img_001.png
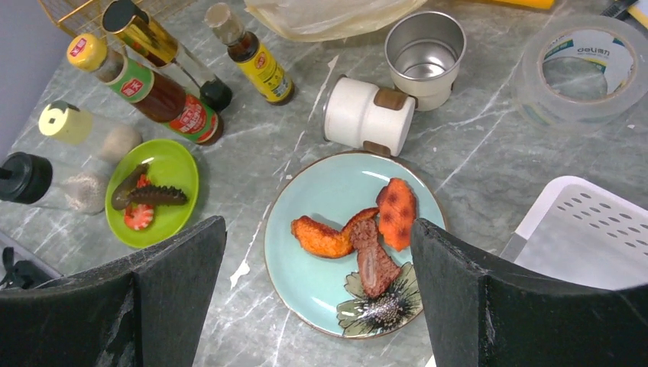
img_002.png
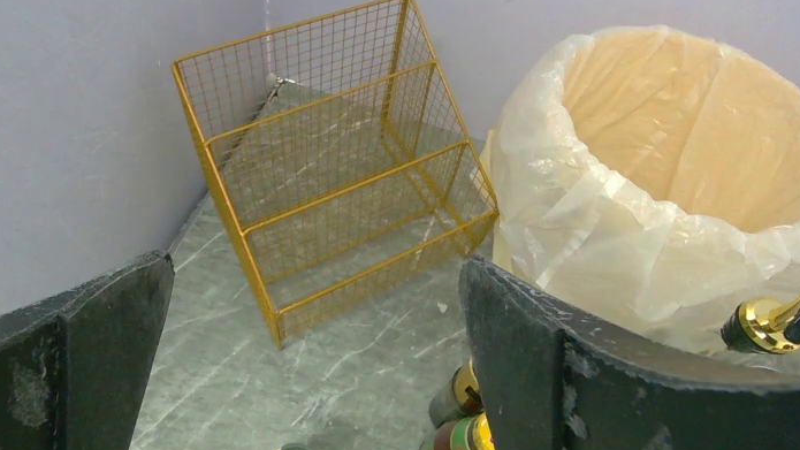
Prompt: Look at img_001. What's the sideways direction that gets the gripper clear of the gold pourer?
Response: Right

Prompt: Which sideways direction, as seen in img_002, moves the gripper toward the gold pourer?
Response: Right

